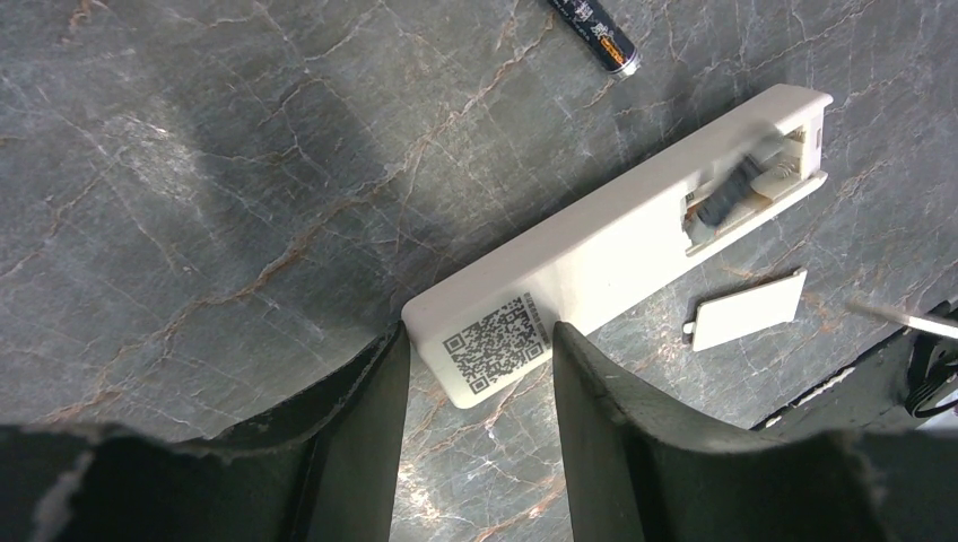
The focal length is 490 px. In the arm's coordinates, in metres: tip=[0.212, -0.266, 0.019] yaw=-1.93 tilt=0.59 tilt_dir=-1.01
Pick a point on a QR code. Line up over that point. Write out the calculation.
QR code: pixel (501, 343)
Where the gripper would land: (480, 333)
Error right in the image ≈ 0.003 m
Error up in the image ≈ 0.001 m
Image right, in the arm's axes = (cos(yaw), sin(yaw)) = (cos(-1.93), sin(-1.93)) = (-0.352, -0.936)
Image up, in the arm's axes = (-sin(yaw), cos(yaw)) = (0.936, -0.352)
Move = error right × image right + error up × image up = 0.003 × (-0.352, -0.936) + 0.001 × (0.936, -0.352) = (0.000, -0.003) m
New position = tip + move = (0.212, -0.266) + (0.000, -0.003) = (0.212, -0.269) m
Distance to move = √(0.000² + (-0.003)²) = 0.003 m
Lined up before the move (within 0.02 m)? 0.003 < 0.02, so yes
